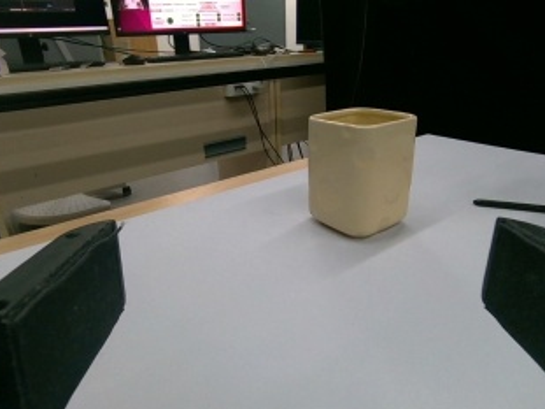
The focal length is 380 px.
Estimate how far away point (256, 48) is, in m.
1.79
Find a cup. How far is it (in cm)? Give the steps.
Pixel: (363, 172)
Endpoints: (309, 172), (412, 172)
Size in the image = 412 - 309 = 103 px
True size ≈ 9.8 cm
Depth = focal length · true size / size in the image = 380 · 9.8 / 103 = 36.2 cm
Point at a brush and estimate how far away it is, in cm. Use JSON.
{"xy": [537, 209], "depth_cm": 40.2}
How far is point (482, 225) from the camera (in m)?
0.38
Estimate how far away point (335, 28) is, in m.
1.40
